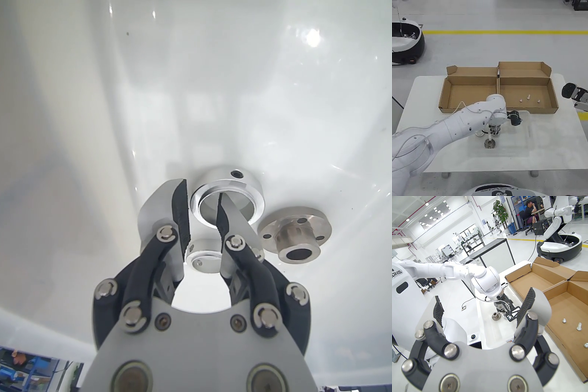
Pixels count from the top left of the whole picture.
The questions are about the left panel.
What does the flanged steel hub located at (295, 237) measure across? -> About 4.4 centimeters.
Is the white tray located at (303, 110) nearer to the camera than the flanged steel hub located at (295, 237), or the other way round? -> The white tray.
